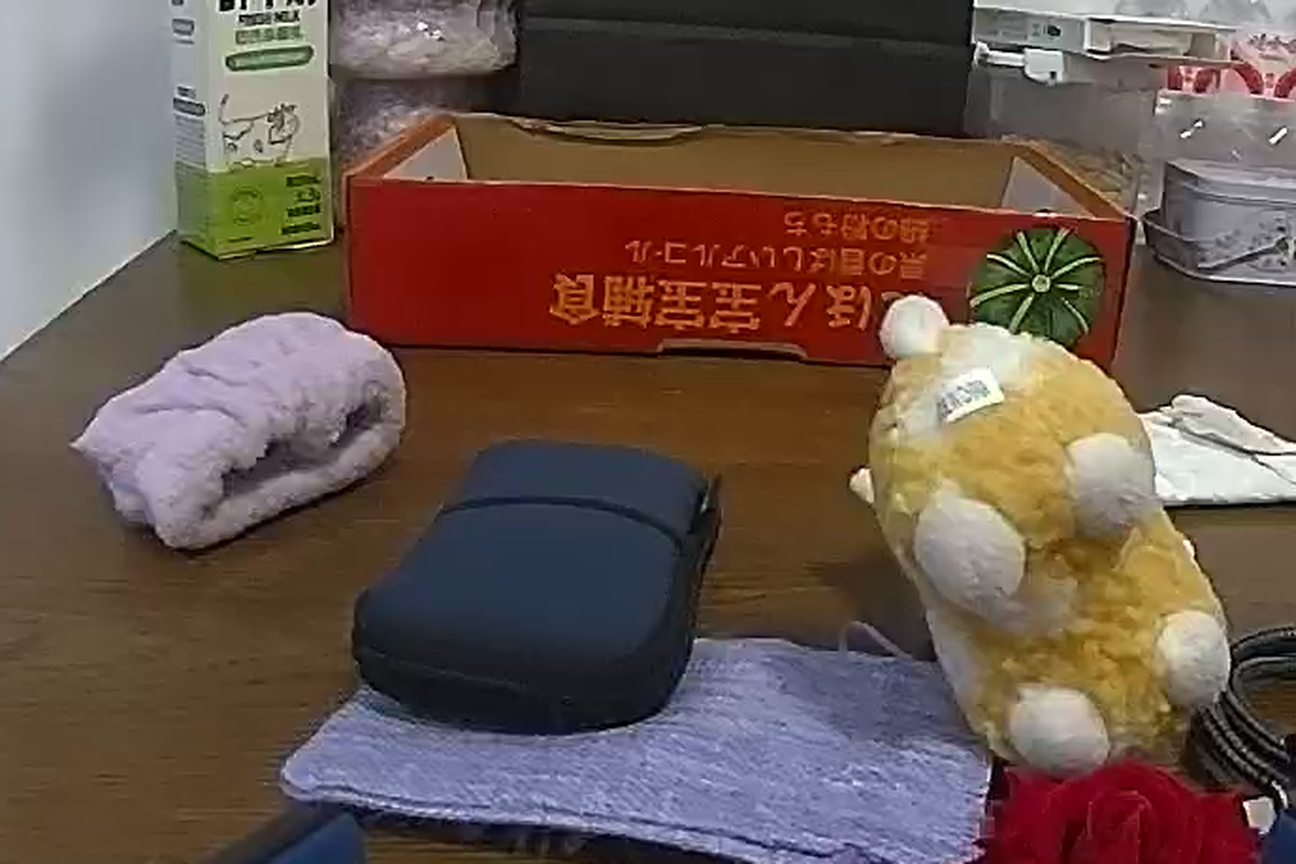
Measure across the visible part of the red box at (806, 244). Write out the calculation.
Physical span: about 32.1 cm
Edge pixels: (347, 225), (1127, 258)
Span in the image = sqrt((1127 - 347)^2 + (258 - 225)^2) = 781 px
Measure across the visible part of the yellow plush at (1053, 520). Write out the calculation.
Physical span: about 5.0 cm
Edge pixels: (914, 586), (1154, 473)
Span in the image = sqrt((1154 - 914)^2 + (586 - 473)^2) = 265 px
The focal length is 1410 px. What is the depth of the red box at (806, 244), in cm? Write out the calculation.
Depth = focal length * physical span / span in the image = 1410 * 32.1 / 781 = 58.0 cm
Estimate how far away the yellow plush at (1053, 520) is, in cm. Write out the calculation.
Depth = focal length * physical span / span in the image = 1410 * 5.0 / 265 = 26.6 cm
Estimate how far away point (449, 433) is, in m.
0.479
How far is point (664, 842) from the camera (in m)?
0.252
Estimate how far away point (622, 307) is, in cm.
56.7
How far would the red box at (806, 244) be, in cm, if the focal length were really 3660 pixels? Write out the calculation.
Depth = focal length * physical span / span in the image = 3660 * 32.1 / 781 = 150.4 cm
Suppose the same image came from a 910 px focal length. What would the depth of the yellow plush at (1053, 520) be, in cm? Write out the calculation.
Depth = focal length * physical span / span in the image = 910 * 5.0 / 265 = 17.2 cm
